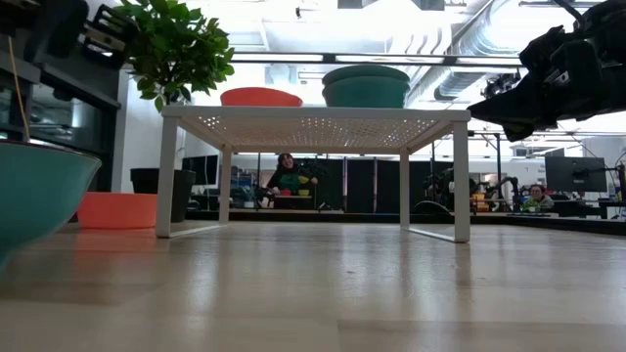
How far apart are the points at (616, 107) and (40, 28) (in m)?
0.58
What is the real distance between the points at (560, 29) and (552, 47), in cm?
2.0
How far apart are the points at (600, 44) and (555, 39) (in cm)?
6.5
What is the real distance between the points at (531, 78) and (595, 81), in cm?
7.2
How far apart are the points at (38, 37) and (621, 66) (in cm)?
57.5
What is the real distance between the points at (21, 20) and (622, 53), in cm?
63.3
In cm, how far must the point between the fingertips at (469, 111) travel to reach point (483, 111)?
1.8
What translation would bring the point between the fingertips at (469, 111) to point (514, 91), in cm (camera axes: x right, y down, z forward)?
4.4, -2.0, -2.6
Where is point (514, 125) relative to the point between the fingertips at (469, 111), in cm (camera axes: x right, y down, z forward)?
5.8, 1.9, -0.3
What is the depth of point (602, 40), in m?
0.39
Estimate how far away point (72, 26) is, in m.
0.28
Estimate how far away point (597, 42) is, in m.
0.39
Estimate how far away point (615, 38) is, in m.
0.38
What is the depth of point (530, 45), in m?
0.41
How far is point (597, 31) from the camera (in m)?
0.39
